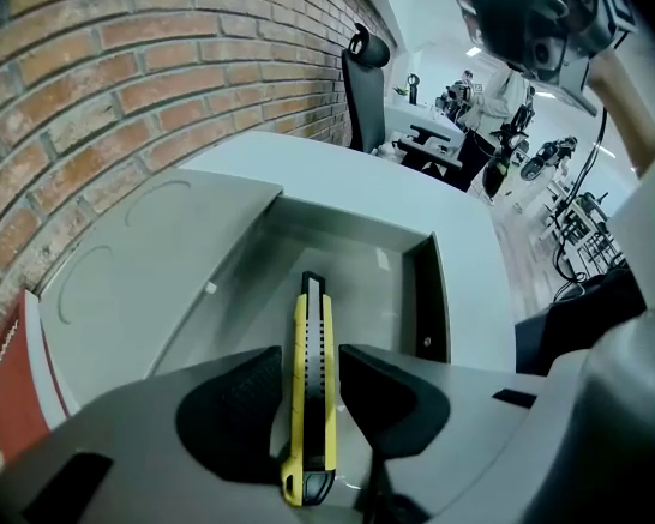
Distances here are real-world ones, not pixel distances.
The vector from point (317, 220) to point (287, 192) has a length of 8.9 centimetres.
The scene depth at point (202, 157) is 29.0 centimetres.
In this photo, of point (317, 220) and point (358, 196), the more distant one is point (358, 196).
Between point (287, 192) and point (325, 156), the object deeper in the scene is point (325, 156).
